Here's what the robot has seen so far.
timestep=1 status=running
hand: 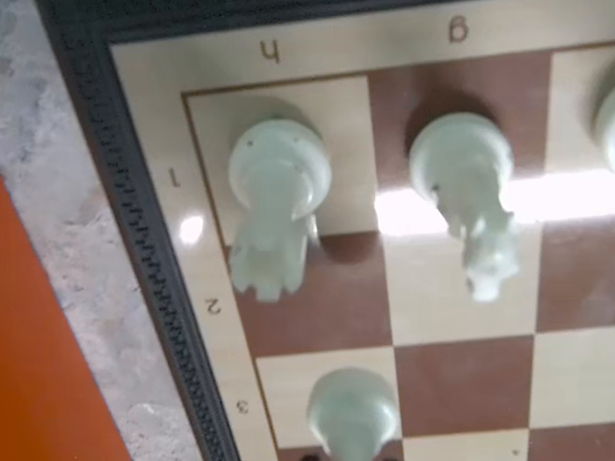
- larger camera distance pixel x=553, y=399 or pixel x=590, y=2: pixel x=553, y=399
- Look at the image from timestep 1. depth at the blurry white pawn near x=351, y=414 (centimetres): 10.2
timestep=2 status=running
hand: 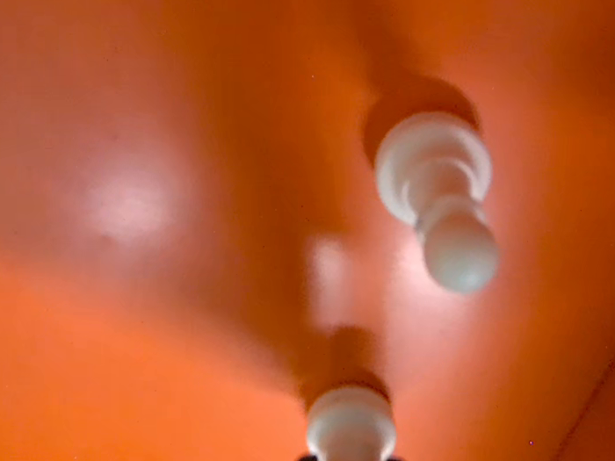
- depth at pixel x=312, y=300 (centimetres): 9.8
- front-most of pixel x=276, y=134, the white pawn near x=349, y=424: pixel x=276, y=134
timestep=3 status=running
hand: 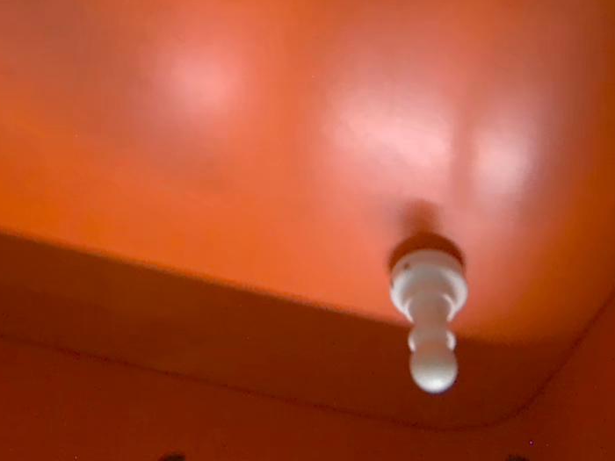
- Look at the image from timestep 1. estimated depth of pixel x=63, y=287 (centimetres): 15.1
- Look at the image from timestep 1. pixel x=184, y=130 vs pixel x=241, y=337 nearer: pixel x=184, y=130
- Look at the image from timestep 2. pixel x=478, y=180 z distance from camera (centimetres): 7.6
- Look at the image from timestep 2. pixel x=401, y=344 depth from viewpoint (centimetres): 10.3
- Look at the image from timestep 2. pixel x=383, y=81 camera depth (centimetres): 7.7
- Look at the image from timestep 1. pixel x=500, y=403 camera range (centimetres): 14.4
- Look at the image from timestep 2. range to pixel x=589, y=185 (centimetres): 8.5
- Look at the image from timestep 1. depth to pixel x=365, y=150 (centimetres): 10.6
